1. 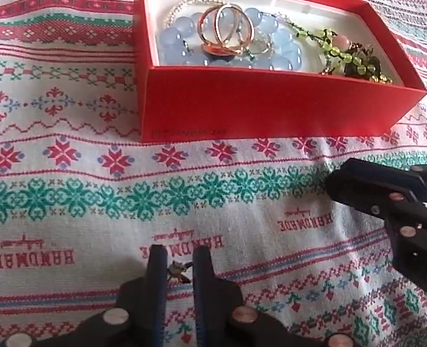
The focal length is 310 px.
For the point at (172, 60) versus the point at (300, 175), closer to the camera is the point at (172, 60).
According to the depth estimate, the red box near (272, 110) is 15.9 cm from the camera.
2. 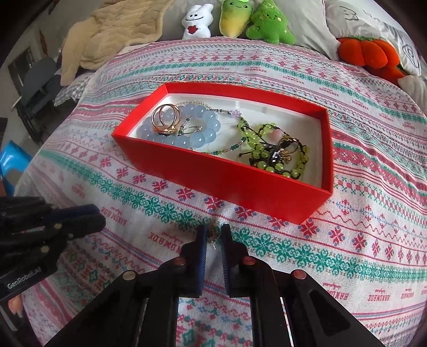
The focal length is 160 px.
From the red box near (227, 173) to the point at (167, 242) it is 7.6 cm.
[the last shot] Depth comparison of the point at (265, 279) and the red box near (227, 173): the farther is the red box near (227, 173).
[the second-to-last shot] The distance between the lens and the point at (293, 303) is 14.4 cm.
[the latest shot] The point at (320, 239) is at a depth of 11.0 cm.
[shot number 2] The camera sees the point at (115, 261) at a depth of 12.1 cm.
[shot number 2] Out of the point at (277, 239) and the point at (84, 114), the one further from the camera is the point at (84, 114).
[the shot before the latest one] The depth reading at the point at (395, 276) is 16.4 cm.
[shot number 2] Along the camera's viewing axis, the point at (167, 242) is 12.8 cm out.
